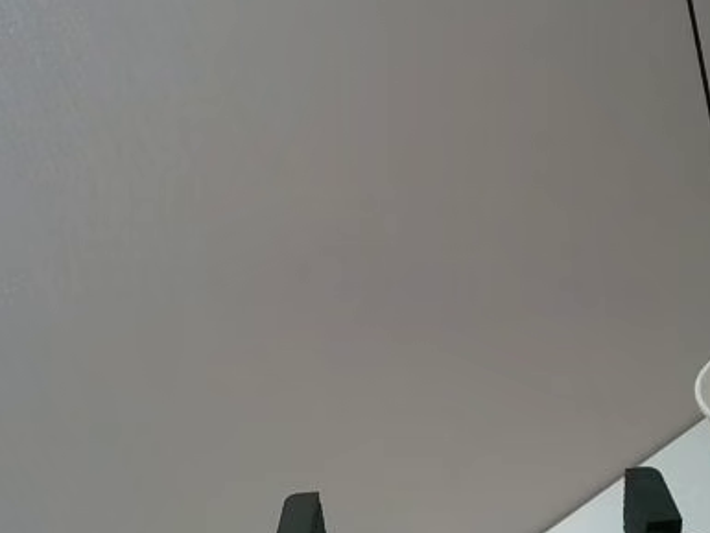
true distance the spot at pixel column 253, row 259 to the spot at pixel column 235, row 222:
1.8 cm
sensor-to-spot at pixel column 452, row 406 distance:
37.3 cm
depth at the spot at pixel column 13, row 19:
27.8 cm
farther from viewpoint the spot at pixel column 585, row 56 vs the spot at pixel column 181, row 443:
The spot at pixel column 585, row 56
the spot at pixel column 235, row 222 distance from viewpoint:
31.8 cm
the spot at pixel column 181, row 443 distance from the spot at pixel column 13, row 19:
17.7 cm
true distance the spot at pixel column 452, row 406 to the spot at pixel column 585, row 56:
20.1 cm
